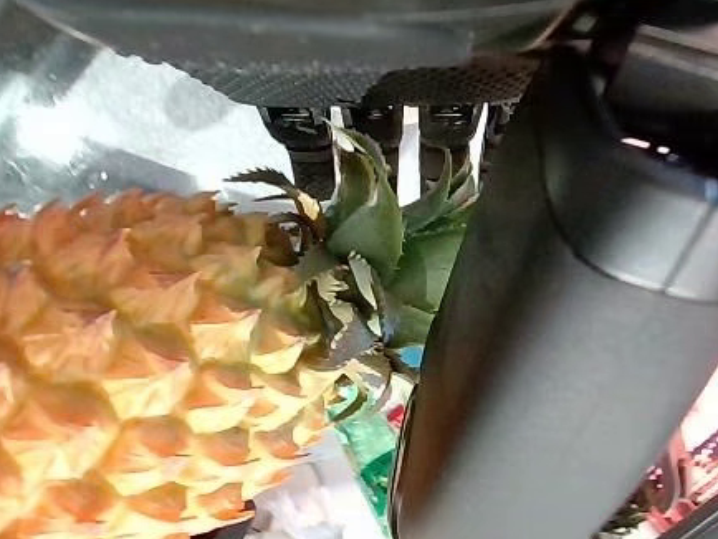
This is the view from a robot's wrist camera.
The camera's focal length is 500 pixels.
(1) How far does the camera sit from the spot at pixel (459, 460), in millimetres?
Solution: About 74 mm.
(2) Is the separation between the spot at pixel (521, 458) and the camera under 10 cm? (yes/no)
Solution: yes
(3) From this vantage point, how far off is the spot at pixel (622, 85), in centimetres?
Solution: Approximately 5.1 cm.
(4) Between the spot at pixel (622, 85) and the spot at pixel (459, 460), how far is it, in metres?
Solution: It's about 0.056 m.
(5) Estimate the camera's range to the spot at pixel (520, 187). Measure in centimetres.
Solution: It's roughly 5.5 cm from the lens.
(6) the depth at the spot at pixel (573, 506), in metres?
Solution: Approximately 0.073 m.
